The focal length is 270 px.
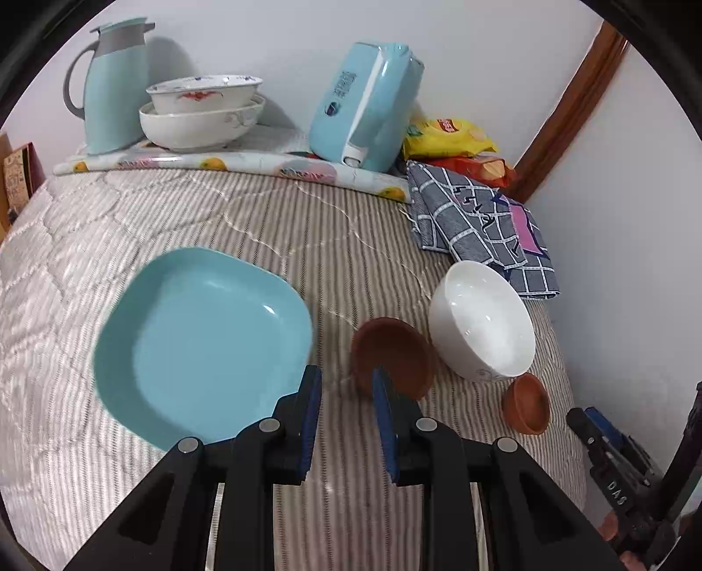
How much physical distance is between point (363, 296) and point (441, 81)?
0.454 metres

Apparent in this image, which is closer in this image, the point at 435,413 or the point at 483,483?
the point at 483,483

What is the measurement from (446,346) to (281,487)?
0.167 meters

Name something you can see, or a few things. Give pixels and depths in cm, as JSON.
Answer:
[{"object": "square blue plate", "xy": [200, 347], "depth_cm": 17.4}, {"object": "white bowl", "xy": [483, 321], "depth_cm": 26.3}, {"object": "bed cover", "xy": [263, 229], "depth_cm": 26.6}]

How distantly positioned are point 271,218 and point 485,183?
1.072 feet

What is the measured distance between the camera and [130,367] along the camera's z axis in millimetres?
141

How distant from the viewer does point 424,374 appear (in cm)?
20.4

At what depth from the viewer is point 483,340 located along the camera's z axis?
0.844ft

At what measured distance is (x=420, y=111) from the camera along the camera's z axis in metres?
0.411

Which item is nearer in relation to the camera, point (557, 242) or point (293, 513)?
point (293, 513)

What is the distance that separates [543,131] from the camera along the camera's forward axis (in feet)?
1.316

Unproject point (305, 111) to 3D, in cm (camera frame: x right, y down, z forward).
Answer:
(-7.7, -35.5, 39.9)

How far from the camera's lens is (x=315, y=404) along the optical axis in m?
0.095

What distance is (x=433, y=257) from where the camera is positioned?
12.82 inches

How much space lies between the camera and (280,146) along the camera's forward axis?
366 millimetres

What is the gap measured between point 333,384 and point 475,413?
14.5 cm

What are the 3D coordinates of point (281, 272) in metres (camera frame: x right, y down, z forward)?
(-0.061, -0.031, 0.245)

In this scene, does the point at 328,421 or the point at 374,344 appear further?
the point at 374,344
